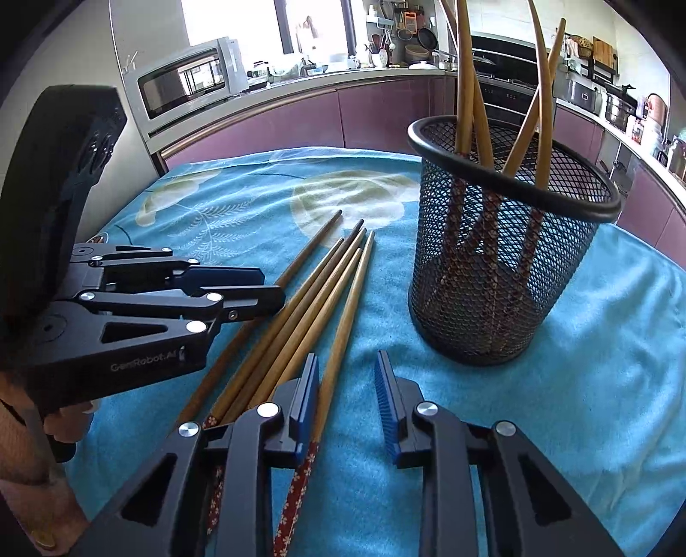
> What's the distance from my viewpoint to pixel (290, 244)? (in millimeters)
Maybe 197 mm.
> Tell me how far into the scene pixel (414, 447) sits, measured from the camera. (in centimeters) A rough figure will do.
7 cm, roughly.
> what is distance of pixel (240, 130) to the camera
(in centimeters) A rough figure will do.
I'd estimate 62 cm.
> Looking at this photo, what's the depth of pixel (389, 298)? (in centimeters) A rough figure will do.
Around 15 cm.
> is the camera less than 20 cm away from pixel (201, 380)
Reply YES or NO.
YES.
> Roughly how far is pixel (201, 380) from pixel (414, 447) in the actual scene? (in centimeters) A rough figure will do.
Roughly 12 cm.
